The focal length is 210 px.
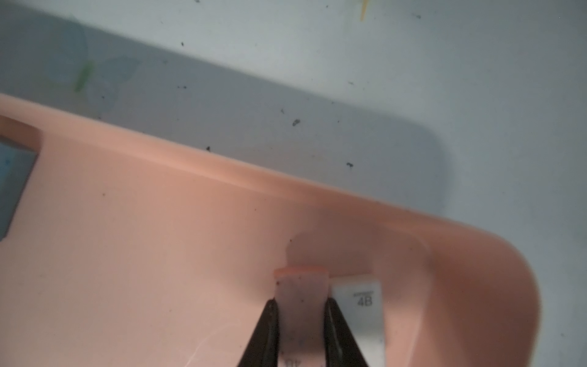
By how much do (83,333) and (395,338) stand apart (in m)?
0.165

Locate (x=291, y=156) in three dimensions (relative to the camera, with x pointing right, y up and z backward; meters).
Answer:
(-0.002, 0.016, -0.107)

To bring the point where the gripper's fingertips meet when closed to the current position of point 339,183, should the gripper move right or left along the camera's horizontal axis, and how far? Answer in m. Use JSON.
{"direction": "right", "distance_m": 0.023}

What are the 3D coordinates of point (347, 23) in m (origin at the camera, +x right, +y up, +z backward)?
(0.027, 0.081, -0.108)

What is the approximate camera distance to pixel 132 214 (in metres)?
0.106

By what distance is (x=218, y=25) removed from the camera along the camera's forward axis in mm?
106

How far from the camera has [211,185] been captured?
10.6 cm

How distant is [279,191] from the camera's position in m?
0.107

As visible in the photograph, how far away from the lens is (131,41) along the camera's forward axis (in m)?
0.104

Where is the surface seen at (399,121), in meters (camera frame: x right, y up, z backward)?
(0.055, 0.033, -0.109)

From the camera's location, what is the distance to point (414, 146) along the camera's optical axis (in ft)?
0.359

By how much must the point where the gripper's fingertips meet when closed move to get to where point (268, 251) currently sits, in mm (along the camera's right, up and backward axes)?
(-15, 20, -13)

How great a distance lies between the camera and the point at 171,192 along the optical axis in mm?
106

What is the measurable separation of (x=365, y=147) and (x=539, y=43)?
108mm

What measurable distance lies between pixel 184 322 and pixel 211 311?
15 millimetres

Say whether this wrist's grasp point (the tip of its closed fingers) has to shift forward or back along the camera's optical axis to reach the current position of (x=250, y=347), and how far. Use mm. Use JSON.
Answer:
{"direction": "back", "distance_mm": 29}

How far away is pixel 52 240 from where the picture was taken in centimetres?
10.5

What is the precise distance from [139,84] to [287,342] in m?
0.134

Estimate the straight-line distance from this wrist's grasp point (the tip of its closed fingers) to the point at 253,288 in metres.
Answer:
0.026

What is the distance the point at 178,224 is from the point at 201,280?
30 mm

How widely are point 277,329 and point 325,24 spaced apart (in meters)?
0.138

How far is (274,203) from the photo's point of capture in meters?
0.108
